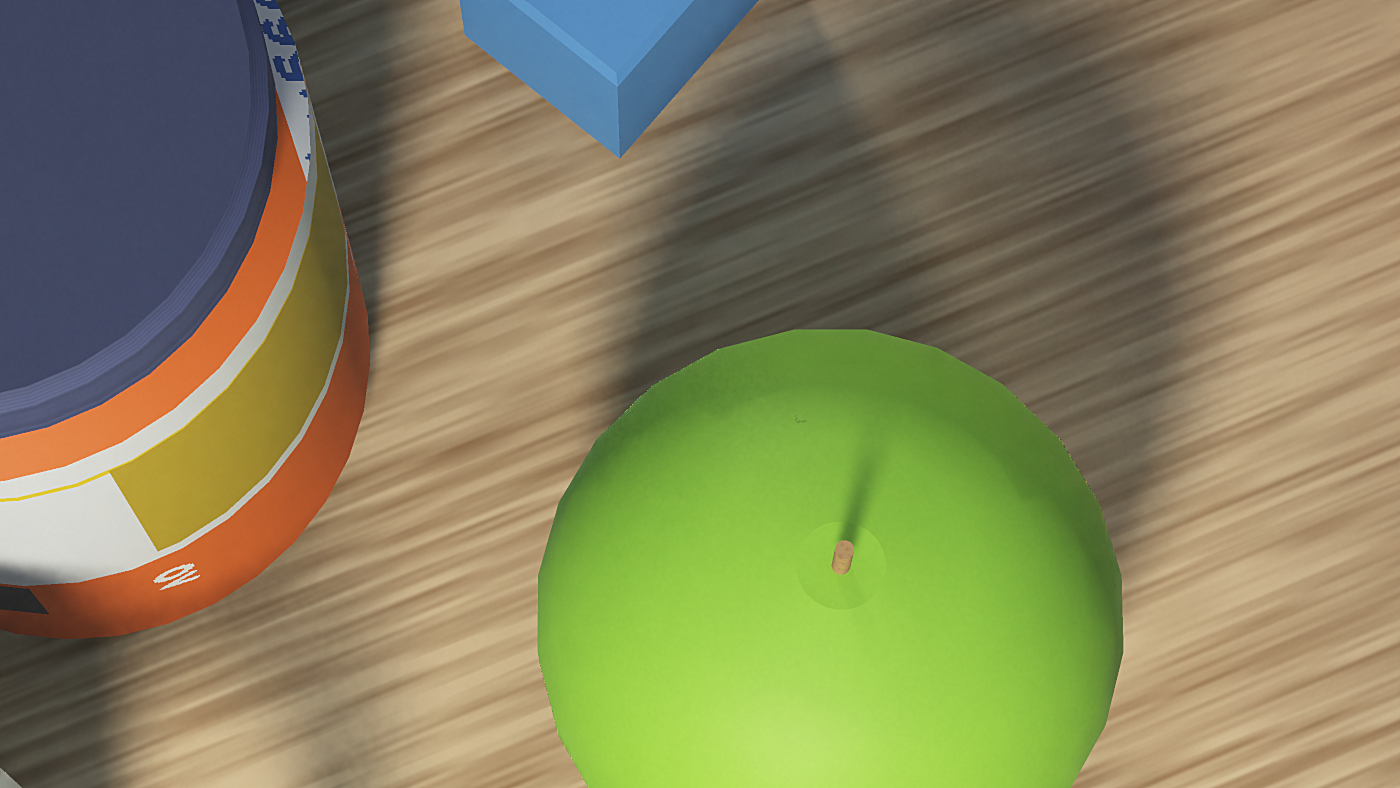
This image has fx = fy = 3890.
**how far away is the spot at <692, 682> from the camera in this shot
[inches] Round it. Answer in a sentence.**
The distance from the camera to the spot at <692, 682> comes out to 20in.

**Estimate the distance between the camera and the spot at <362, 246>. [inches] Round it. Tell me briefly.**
The camera is separated from the spot at <362, 246> by 24in.

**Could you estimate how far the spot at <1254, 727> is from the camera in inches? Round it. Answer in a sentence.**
Seen from the camera, the spot at <1254, 727> lies at a depth of 23in.

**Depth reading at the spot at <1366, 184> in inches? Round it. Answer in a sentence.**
Along the camera's viewing axis, the spot at <1366, 184> is 24in out.

